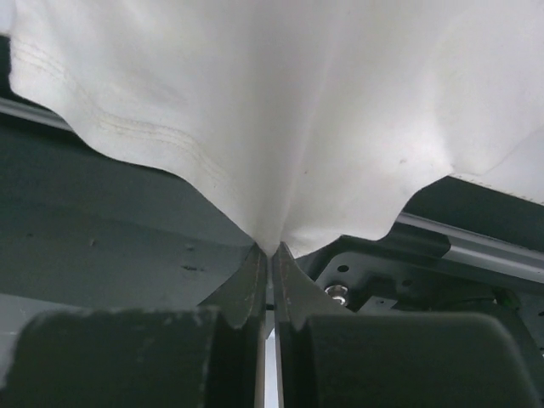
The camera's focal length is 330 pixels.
Which one's further back, the spot at 243,271 or the spot at 82,223?
Answer:
the spot at 82,223
Looking at this photo, is the spot at 475,279 or the spot at 466,65 farther from where the picture was taken?
Answer:
the spot at 475,279
Is the spot at 212,48 in front of the spot at 259,214, as seen from the camera? Yes or no?
Answer:
yes
From where this photo was taken, how far away is the spot at 352,273?
Answer:
19.2 centimetres
If I drew a straight line from the spot at 259,214 to the spot at 466,65, how long would it be?
Answer:
9.4 centimetres
